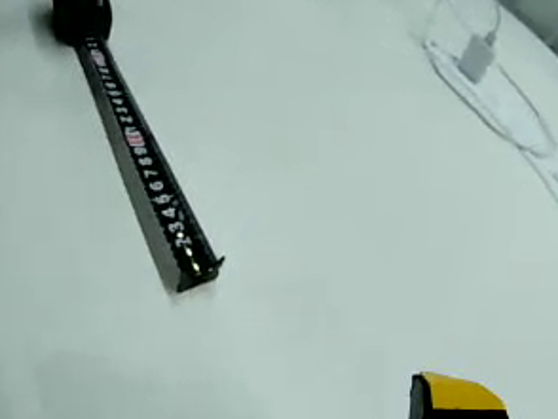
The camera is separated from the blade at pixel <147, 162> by 23.2 centimetres.
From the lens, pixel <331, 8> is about 44.7 centimetres away.
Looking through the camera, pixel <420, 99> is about 38.7 centimetres away.
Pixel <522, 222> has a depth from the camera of 33.9 centimetres.
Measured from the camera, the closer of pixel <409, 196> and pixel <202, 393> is pixel <202, 393>.
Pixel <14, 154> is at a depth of 21.5 centimetres.
